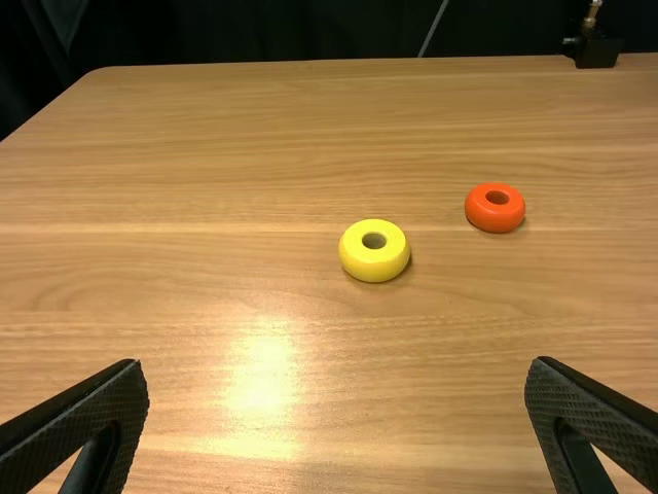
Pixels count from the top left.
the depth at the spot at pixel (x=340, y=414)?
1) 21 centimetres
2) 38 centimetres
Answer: 1
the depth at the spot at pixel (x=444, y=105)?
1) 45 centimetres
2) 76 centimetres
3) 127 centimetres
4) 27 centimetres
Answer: 1
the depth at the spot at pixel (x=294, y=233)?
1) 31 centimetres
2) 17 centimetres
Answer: 1
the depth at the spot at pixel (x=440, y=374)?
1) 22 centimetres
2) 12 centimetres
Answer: 1
